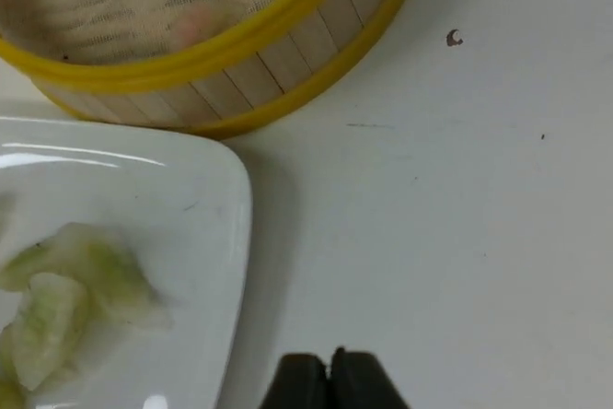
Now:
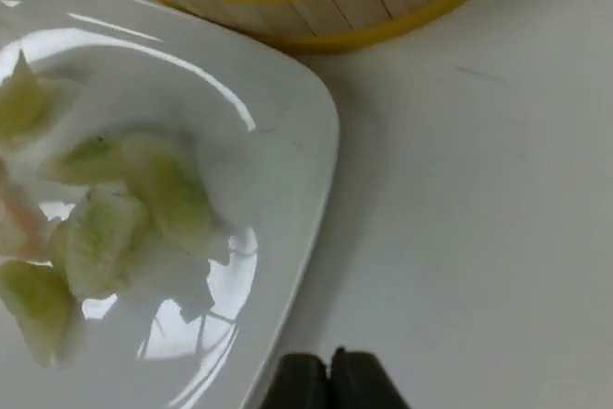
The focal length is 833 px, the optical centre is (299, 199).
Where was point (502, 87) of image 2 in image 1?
[387, 134]
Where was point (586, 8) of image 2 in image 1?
[446, 58]
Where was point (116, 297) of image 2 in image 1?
[65, 389]
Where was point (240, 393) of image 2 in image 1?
out of view
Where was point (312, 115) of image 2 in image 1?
[227, 182]
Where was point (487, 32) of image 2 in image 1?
[367, 94]
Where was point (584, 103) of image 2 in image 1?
[458, 133]
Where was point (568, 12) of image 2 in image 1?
[430, 65]
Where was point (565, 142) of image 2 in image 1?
[449, 167]
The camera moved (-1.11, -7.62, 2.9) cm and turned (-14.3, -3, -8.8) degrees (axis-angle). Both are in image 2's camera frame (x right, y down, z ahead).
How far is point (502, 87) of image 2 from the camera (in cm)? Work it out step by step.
Match in image 1: (387, 134)
Lens distortion: small
With the camera's turn undone = (387, 134) rotated by (14.3, 3, 8.8) degrees = (463, -65)
Shift in y = -65 - 87 = -152 px
Pixels from centre = -65 - 199 = -264 px
Depth = (focal length * move down - pixels from centre * move ahead) / shift = (833 * (-7.62) - (-264) * 2.9) / (-152) = (-6347.46 - (-765.6)) / (-152) = -5581.86 / (-152) = 36.7 cm
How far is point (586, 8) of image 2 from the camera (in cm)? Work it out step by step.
Match in image 1: (446, 58)
Lens distortion: small
With the camera's turn undone = (446, 58) rotated by (14.3, 3, 8.8) degrees = (543, -142)
Shift in y = -142 - 8 = -150 px
Pixels from centre = -142 - 199 = -341 px
Depth = (focal length * move down - pixels from centre * move ahead) / shift = (833 * (-7.62) - (-341) * 2.9) / (-150) = (-6347.46 - (-988.9)) / (-150) = -5358.56 / (-150) = 35.7 cm
